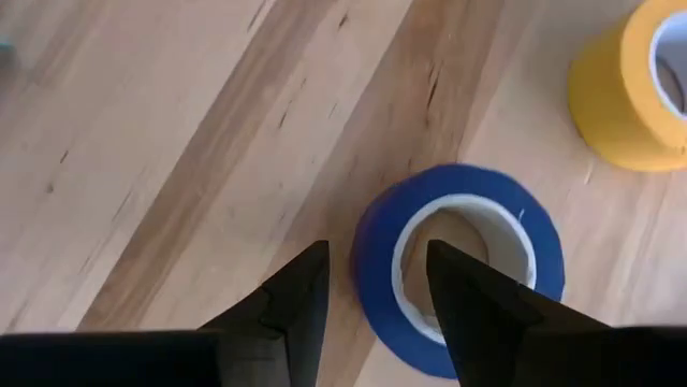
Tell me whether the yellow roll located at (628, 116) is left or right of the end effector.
right
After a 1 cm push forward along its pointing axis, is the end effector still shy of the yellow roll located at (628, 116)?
yes
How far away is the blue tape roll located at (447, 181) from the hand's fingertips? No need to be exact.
approx. 3 cm
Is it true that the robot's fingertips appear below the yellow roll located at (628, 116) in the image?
yes
